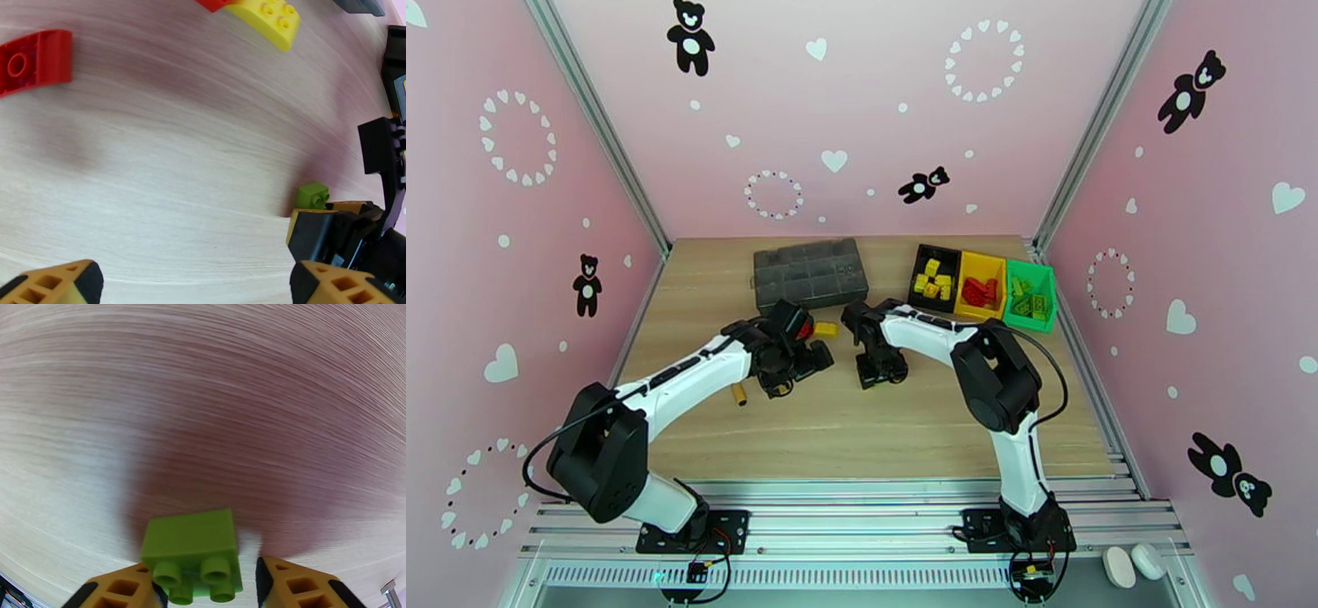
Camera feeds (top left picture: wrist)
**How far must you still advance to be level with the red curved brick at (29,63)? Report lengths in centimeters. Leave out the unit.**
4.3

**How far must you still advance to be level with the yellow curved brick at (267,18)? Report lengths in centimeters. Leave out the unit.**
9.8

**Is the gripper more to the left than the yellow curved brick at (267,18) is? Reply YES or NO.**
YES.

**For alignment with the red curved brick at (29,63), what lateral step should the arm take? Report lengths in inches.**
left 3.6

